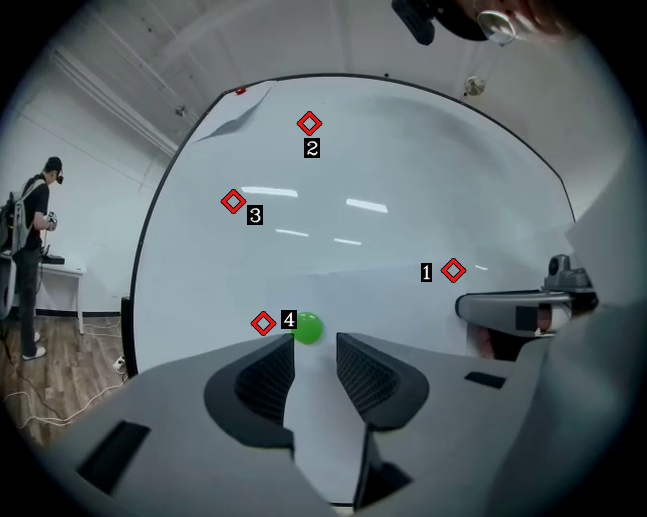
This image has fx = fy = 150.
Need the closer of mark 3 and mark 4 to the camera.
mark 4
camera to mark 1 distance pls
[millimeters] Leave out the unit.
136
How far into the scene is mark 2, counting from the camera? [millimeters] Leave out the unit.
185
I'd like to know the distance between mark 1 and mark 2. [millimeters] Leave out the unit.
275
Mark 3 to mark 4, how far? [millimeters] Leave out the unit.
154
